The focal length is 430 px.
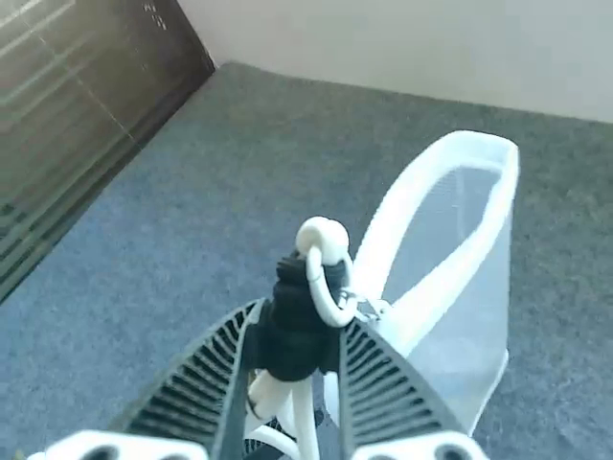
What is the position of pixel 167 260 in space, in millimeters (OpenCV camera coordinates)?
(-192, 38, 552)

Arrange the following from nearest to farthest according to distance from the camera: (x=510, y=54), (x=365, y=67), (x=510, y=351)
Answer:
1. (x=510, y=351)
2. (x=510, y=54)
3. (x=365, y=67)

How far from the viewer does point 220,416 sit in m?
0.085

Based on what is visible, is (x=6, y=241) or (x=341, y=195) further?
(x=6, y=241)

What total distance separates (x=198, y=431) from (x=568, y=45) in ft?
1.501

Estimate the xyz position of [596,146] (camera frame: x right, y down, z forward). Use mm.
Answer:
(284, -86, 443)

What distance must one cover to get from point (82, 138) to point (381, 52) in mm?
460

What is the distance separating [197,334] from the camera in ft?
1.547

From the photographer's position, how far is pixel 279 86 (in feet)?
2.254

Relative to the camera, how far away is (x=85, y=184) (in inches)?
26.77

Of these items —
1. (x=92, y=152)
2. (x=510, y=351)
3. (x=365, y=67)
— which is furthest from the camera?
(x=92, y=152)

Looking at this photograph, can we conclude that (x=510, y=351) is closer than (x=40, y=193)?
Yes

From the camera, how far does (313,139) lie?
0.590m

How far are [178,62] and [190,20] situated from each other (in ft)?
0.232

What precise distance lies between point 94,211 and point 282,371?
63.8 cm

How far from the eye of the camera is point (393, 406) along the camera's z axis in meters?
0.087

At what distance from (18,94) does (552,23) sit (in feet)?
2.092

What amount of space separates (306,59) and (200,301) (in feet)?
1.184

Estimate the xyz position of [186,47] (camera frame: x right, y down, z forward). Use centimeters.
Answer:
(-21.7, -30.3, 71.7)

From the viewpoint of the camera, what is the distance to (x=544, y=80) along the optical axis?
44.2 cm

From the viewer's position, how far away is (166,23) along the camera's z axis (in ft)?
2.218

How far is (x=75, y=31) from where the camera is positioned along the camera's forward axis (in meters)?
0.602

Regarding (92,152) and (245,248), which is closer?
(245,248)
